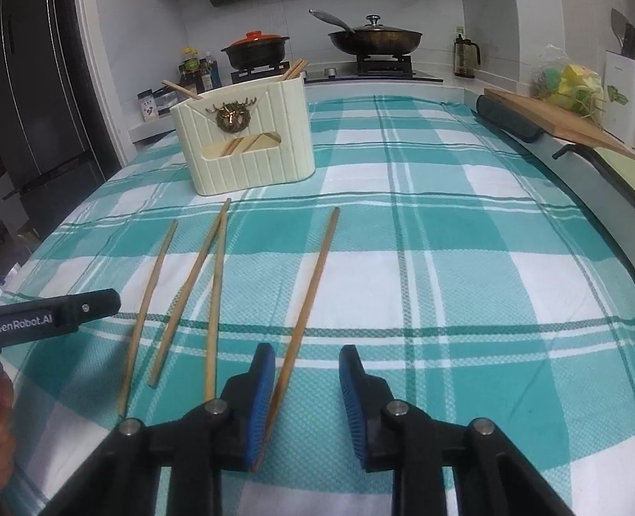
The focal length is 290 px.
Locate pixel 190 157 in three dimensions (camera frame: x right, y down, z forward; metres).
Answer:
(-0.150, -0.123, 0.309)

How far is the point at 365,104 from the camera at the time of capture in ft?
2.090

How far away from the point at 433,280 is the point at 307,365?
0.106 metres

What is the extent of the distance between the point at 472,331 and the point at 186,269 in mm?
227

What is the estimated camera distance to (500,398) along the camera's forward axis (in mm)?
122

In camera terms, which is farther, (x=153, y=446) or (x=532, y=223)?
(x=532, y=223)

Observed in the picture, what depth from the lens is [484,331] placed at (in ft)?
0.514

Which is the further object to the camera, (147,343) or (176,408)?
(147,343)

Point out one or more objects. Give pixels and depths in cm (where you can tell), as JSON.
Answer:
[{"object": "holder", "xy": [254, 160], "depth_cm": 31.7}, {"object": "cutting board", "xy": [556, 123]}, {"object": "red-lidded pot", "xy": [256, 49], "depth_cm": 77.2}]

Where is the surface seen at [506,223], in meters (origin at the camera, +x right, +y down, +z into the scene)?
(0.182, -0.036, 0.236)

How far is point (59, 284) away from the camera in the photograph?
249 millimetres

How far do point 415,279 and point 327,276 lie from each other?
6.4 cm

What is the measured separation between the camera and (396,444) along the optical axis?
6.7 centimetres

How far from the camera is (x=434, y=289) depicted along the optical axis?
18.8 cm

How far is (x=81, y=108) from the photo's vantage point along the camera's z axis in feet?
2.012

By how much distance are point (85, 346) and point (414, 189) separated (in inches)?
13.87

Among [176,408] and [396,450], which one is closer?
[396,450]

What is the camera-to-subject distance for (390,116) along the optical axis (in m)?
0.537
